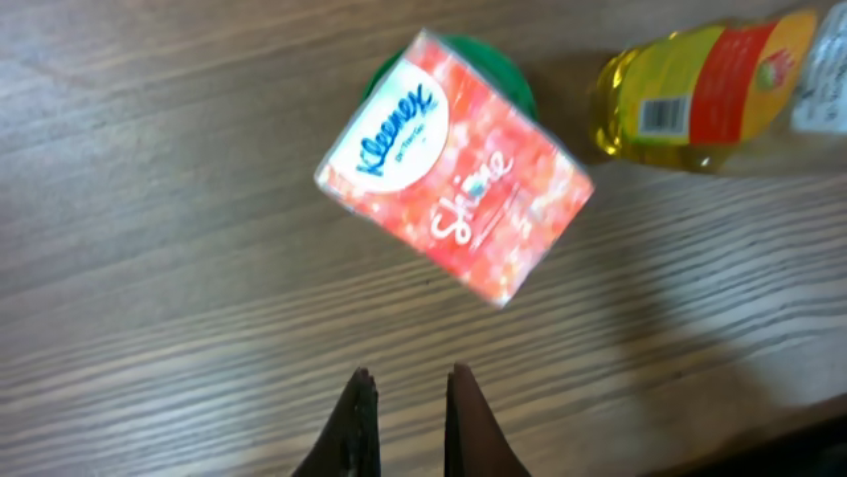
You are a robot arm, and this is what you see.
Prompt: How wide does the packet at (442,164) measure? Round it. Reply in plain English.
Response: A gripper closing on the packet at (442,164) needs an opening of about 7 centimeters.

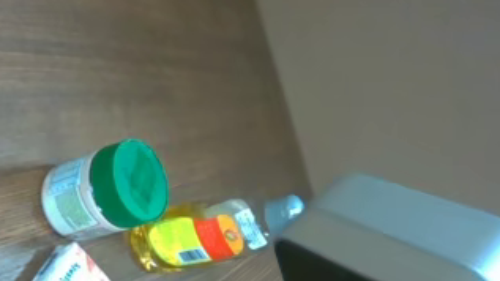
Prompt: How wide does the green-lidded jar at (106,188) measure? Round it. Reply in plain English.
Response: A gripper closing on the green-lidded jar at (106,188) needs an opening of about 6 centimeters.

